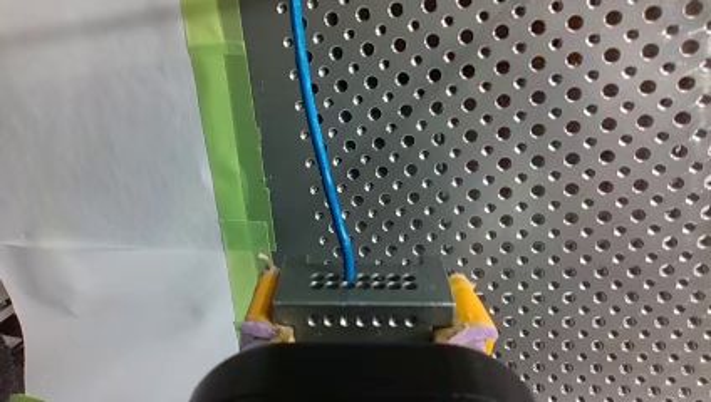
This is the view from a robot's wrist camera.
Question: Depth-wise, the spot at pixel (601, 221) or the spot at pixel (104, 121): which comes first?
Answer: The spot at pixel (601, 221).

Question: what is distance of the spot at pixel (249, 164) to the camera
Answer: Its depth is about 36.3 cm.

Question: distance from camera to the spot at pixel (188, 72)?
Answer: I'd say 34.7 cm.

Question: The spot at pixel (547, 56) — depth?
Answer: I'd estimate 29.6 cm.

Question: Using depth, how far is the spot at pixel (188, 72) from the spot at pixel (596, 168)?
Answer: It's about 27.5 cm.

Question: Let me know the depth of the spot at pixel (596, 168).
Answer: The spot at pixel (596, 168) sits about 31.5 cm away.

